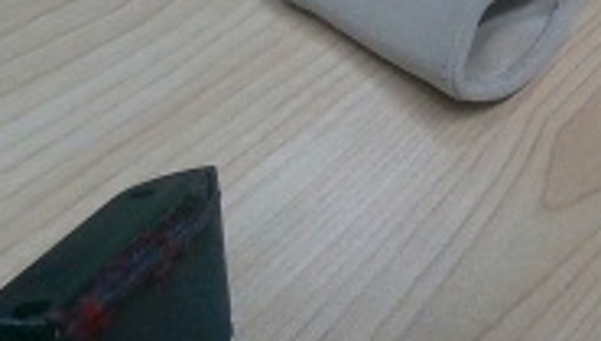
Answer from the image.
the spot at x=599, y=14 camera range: 18.8 cm
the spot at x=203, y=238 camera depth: 9.0 cm
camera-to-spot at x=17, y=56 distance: 18.2 cm
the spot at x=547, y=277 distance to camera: 13.4 cm
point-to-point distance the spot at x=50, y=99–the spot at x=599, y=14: 14.2 cm
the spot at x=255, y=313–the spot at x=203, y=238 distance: 4.7 cm
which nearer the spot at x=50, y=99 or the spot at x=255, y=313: The spot at x=255, y=313
